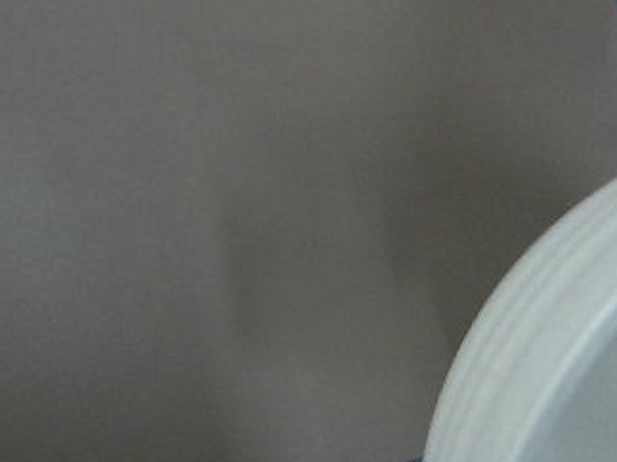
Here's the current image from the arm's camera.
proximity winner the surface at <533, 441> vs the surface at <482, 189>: The surface at <533, 441>
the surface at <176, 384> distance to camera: 0.219 m
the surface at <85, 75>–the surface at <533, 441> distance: 0.133 m
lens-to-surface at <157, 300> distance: 0.214 m
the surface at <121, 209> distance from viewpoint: 0.209 m
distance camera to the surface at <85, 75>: 0.203 m
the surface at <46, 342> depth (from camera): 0.214 m
